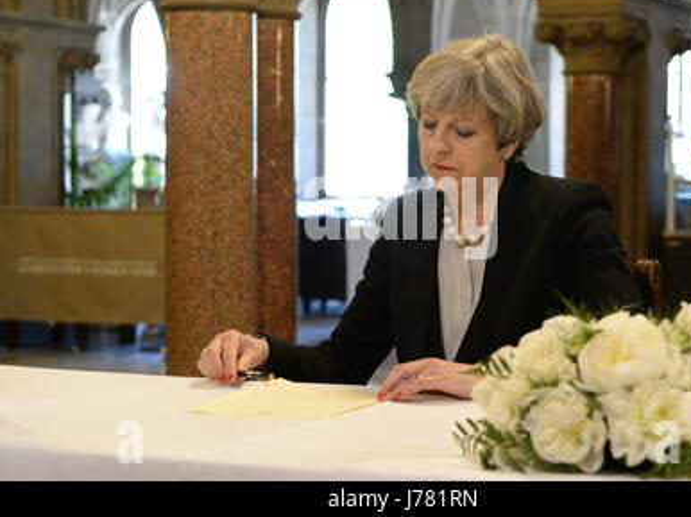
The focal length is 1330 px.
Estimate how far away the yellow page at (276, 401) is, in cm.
245.9
